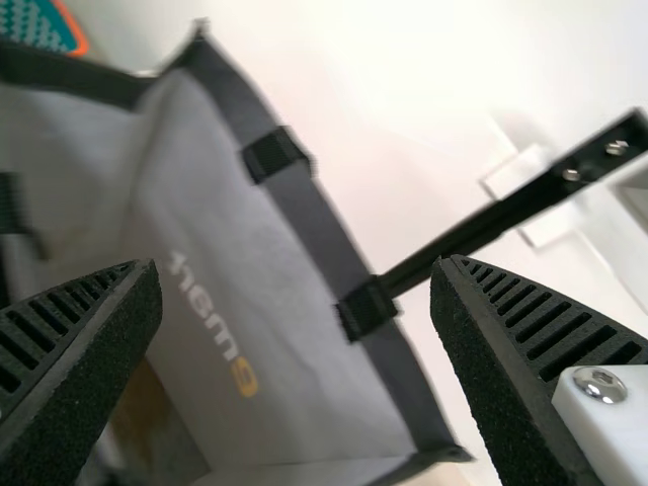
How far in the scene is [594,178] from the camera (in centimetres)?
39.2

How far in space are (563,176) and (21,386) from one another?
1.509 ft

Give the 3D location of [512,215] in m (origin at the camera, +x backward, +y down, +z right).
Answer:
(-0.459, -0.032, 0.218)

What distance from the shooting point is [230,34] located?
2.140ft

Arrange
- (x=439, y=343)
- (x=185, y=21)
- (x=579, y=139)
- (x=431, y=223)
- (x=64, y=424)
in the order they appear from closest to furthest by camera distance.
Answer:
(x=64, y=424) < (x=579, y=139) < (x=431, y=223) < (x=439, y=343) < (x=185, y=21)

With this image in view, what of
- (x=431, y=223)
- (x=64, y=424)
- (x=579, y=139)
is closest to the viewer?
(x=64, y=424)

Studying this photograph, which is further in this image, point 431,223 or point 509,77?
point 431,223

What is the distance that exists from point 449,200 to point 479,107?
117 millimetres

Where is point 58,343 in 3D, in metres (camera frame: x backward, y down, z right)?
(-0.076, 0.020, -0.052)

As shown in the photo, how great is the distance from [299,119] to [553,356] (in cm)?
58.4

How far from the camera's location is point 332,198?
636 millimetres

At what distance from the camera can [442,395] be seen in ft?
2.147

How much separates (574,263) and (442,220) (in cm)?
16.0

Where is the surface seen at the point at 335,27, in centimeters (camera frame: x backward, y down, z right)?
(-54.3, -29.5, 1.5)

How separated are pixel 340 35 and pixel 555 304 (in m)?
0.543

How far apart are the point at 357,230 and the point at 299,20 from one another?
12.61 inches

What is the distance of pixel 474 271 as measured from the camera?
105 millimetres

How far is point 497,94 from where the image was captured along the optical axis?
1.526 ft

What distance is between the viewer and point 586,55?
1.394 feet

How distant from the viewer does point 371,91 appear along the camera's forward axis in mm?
525

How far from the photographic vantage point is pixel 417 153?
51.6 cm

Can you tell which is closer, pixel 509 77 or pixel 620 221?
pixel 509 77

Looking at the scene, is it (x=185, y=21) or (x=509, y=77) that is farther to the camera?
(x=185, y=21)
